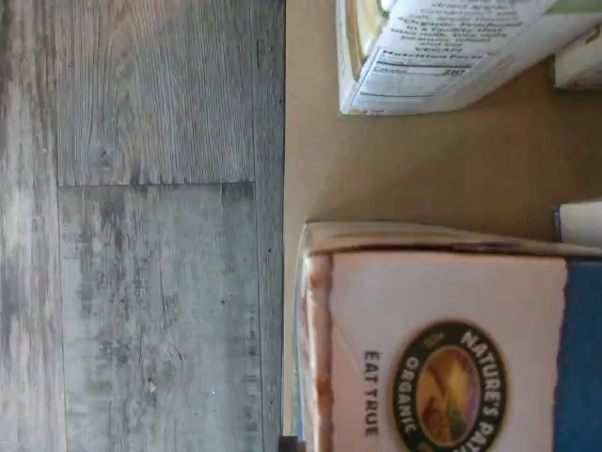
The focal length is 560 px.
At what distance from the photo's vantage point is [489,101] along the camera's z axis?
0.296 m

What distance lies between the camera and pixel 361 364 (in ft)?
0.346

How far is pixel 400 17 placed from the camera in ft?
0.481

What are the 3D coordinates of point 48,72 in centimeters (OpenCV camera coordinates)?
(-17.4, -10.9, 38.1)

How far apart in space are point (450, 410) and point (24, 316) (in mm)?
354

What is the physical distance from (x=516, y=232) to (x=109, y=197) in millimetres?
257

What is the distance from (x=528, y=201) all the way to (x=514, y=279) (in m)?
0.210

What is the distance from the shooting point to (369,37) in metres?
0.175

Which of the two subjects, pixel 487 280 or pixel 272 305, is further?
pixel 272 305

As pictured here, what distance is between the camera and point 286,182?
0.986ft

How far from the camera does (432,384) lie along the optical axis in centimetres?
10.7

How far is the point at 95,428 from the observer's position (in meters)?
0.387

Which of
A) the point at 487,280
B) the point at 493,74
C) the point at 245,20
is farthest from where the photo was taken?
the point at 245,20

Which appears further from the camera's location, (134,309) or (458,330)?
(134,309)

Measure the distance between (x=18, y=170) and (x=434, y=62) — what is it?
12.10 inches

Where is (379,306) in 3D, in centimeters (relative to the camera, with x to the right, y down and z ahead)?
(1.3, 1.3, 10.3)

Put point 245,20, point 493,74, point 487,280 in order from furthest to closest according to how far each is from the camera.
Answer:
point 245,20 → point 493,74 → point 487,280

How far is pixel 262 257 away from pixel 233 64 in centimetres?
12.9

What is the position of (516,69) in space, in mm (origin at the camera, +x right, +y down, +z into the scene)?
(75, -60, 206)

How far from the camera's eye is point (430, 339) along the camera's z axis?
0.345 ft

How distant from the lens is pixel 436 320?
0.104 m

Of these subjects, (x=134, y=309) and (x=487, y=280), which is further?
(x=134, y=309)

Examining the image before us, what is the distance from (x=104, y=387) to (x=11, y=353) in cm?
6.7
